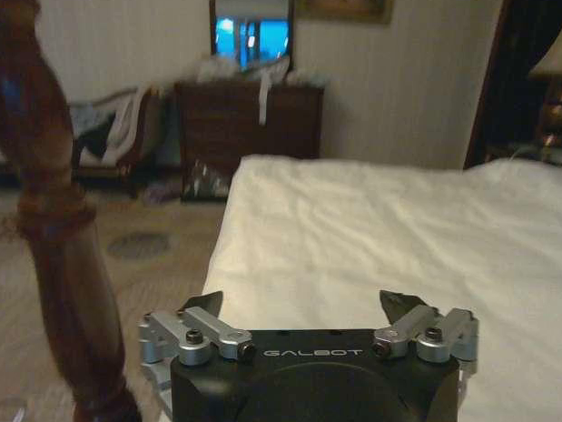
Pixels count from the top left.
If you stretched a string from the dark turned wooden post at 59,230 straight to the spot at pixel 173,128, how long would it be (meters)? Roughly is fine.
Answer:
Straight line: 3.1 m.
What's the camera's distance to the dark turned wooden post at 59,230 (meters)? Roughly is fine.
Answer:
That's 0.4 m.
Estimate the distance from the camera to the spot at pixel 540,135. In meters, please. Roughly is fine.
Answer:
It's roughly 2.3 m from the lens.
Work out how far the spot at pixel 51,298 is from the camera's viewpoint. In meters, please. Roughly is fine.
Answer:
The depth is 0.5 m.
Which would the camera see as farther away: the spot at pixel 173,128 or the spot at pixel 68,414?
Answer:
It would be the spot at pixel 173,128.
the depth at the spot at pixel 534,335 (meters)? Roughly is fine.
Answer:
Around 0.6 m.
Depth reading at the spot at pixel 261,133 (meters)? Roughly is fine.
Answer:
Roughly 3.0 m from the viewpoint.
